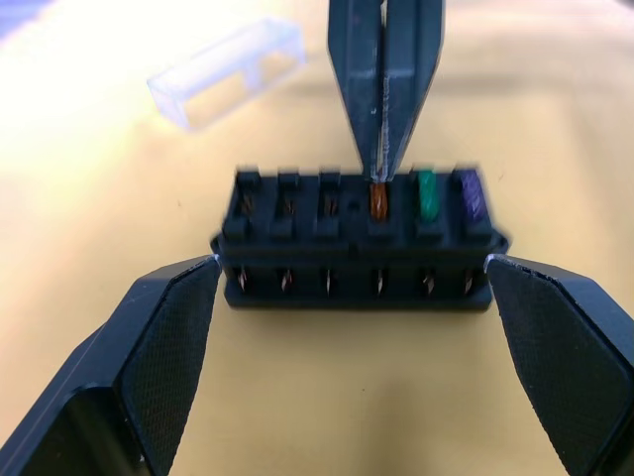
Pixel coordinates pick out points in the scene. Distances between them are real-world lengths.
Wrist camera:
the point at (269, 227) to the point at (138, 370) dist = 7.1 cm
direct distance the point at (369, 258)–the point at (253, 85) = 15.1 cm
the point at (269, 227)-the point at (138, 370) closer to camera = The point at (138, 370)
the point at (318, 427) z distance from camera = 11.5 cm
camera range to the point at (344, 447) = 11.2 cm
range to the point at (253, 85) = 22.8 cm
